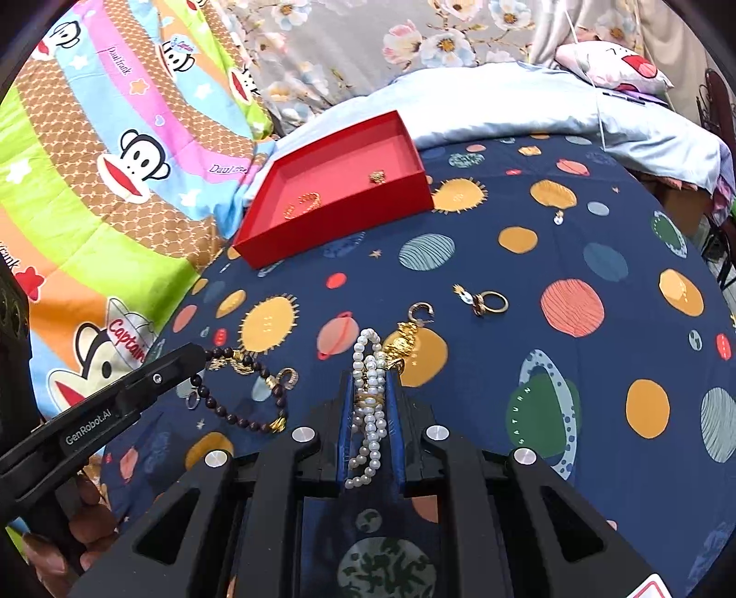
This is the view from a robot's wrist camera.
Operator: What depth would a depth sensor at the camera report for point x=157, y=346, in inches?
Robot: Approx. 13.3 in
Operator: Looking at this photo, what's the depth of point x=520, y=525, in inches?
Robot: Approx. 1.9 in
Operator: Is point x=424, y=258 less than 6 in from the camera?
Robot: No
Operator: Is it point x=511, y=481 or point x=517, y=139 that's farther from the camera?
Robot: Point x=517, y=139
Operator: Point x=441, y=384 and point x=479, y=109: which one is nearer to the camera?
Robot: Point x=441, y=384
